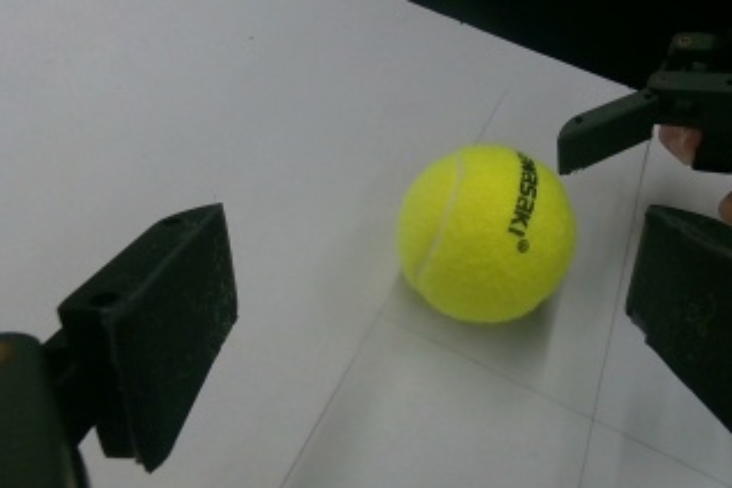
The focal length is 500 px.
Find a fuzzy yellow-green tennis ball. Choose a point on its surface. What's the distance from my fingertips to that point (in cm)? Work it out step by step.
Where the fingertips would meet: at (422, 254), depth: about 10.8 cm
Fuzzy yellow-green tennis ball: at (486, 224), depth: about 16.1 cm
Forward = object depth - fingertip depth = 16.1 - 10.8 = 5.3 cm
Right of the fingertips: about 2.3 cm
Down from the fingertips: about -1.2 cm
Straight-line distance = sqrt(forward^2 + right^2 + down^2) = sqrt(5.3^2 + 2.3^2 + (-1.2)^2) = 5.9 cm
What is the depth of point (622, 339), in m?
0.217
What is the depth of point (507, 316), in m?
0.179
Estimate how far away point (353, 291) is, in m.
0.206
